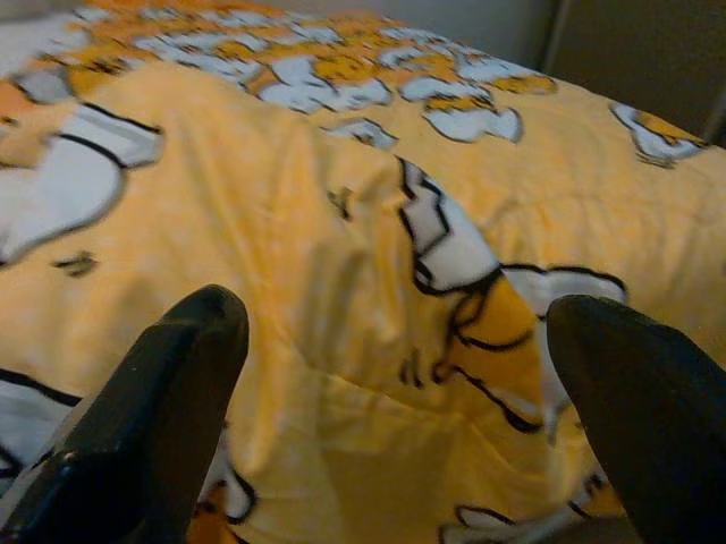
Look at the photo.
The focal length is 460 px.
The photo places the surface at x=463, y=108 at a depth of 0.564 m.
The photo places the surface at x=486, y=294 at a depth of 0.303 m.
The photo places the surface at x=73, y=396 at a depth of 0.264 m.
